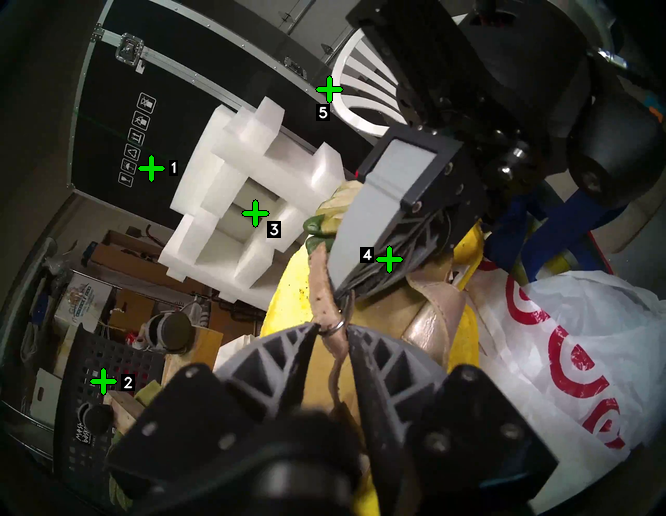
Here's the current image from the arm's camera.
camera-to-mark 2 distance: 47.2 cm
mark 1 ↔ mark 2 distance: 95.6 cm
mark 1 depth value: 105.9 cm
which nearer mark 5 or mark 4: Mark 4
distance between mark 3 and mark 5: 63.7 cm
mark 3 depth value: 116.2 cm
